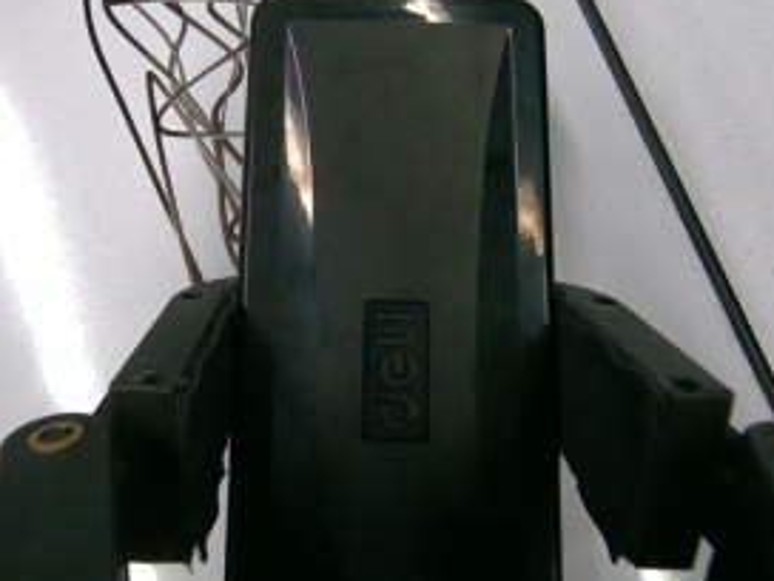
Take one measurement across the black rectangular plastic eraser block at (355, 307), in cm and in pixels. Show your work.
True span ≈ 4.0 cm
Endpoints: (243, 307), (547, 307)
Span in the image = 547 - 243 = 304 px
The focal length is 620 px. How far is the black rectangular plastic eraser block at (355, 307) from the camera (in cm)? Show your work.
Depth = focal length * true span / span in the image = 620 * 4.0 / 304 = 8.2 cm
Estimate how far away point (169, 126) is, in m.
0.130
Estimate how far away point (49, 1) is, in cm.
13.4
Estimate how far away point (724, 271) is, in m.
0.128
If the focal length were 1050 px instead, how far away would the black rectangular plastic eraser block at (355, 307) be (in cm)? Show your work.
Depth = focal length * true span / span in the image = 1050 * 4.0 / 304 = 13.8 cm
